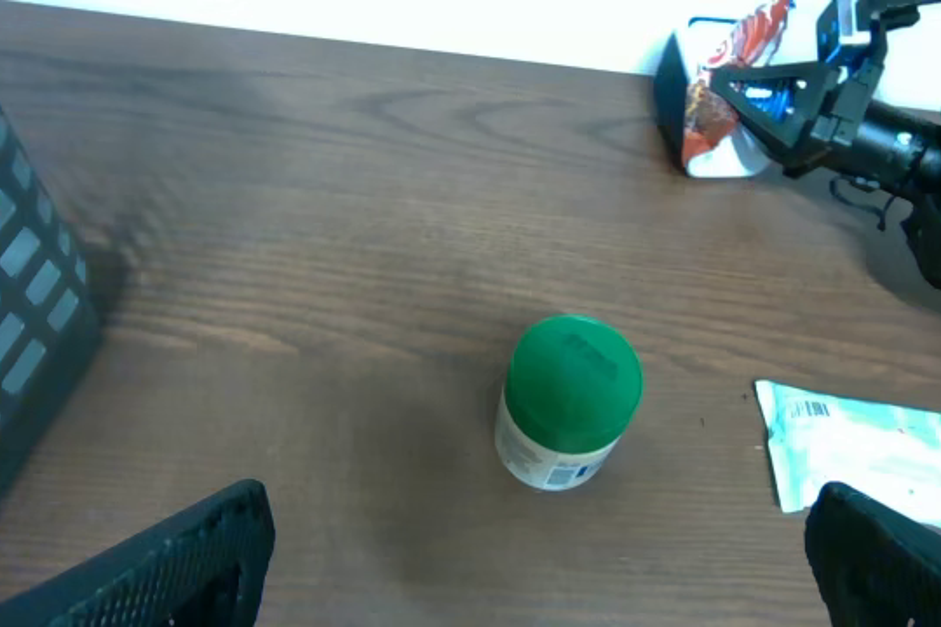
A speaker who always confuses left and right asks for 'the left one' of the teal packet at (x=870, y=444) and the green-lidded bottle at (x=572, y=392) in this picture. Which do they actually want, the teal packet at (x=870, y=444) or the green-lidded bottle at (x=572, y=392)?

the teal packet

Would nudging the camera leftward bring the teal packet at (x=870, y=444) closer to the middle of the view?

no

